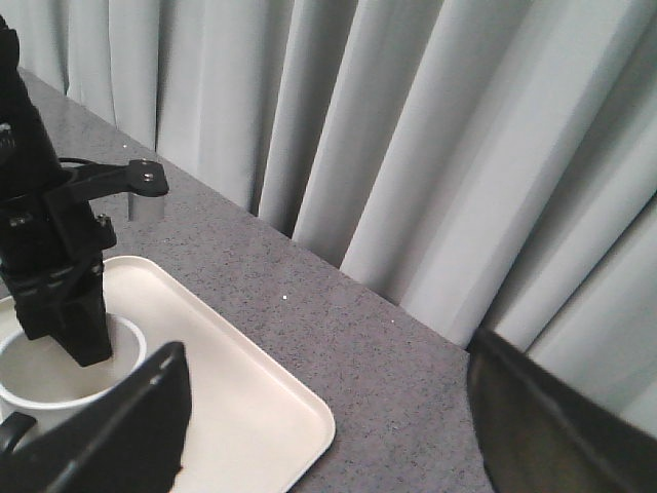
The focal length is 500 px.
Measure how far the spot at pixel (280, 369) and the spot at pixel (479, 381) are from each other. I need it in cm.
39.6 centimetres
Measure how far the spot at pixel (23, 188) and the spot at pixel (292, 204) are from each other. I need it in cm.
43.7 centimetres
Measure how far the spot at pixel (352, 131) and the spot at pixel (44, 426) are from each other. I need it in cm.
43.7 centimetres
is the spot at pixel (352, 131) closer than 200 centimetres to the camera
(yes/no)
yes
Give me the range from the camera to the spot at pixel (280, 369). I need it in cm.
48.2 centimetres
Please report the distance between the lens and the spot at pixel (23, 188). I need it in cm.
30.4 centimetres
